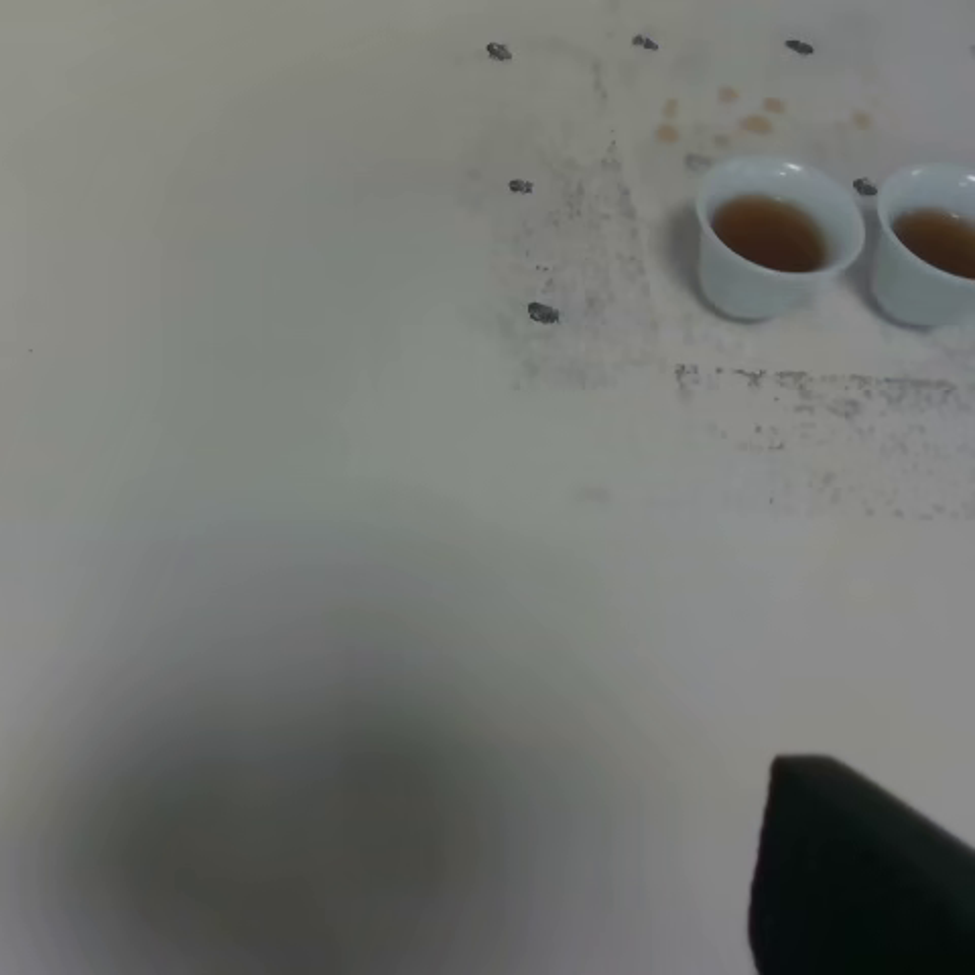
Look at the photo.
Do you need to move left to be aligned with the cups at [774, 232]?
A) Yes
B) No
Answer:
B
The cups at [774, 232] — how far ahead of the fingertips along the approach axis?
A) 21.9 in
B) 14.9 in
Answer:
B
